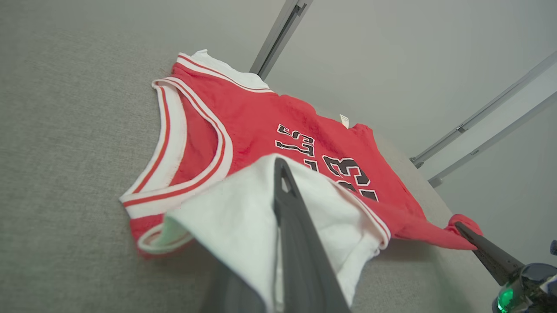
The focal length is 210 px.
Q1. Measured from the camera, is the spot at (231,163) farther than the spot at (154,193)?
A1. yes

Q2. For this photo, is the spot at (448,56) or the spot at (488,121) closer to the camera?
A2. the spot at (448,56)

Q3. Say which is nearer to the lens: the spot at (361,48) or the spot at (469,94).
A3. the spot at (361,48)

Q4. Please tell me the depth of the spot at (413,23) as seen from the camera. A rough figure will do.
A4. 66 centimeters

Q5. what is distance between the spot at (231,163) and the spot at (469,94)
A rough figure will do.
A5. 118 centimeters

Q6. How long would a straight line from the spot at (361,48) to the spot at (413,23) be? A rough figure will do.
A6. 17 centimeters

